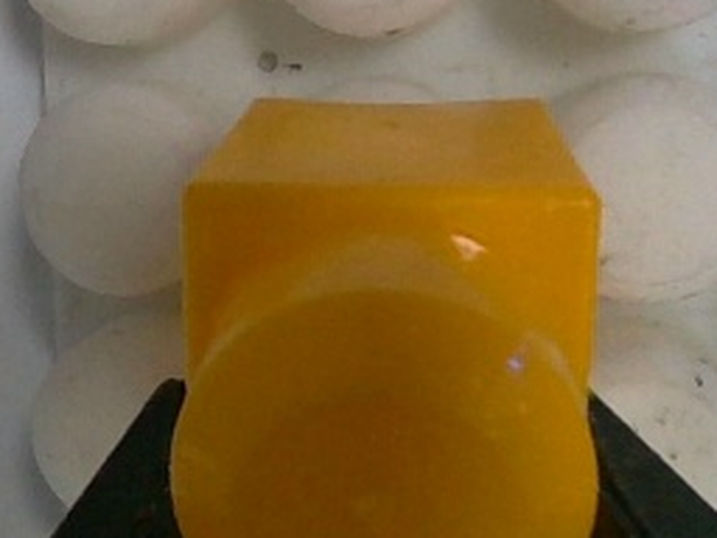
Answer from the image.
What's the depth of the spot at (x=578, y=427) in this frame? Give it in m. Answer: 0.074 m.
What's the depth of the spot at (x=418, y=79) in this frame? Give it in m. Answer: 0.143 m.
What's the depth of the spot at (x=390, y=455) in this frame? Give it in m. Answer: 0.070 m.
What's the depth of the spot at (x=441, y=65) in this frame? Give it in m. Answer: 0.144 m.
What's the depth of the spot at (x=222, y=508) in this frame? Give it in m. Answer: 0.071 m.
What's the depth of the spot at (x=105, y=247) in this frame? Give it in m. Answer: 0.139 m.
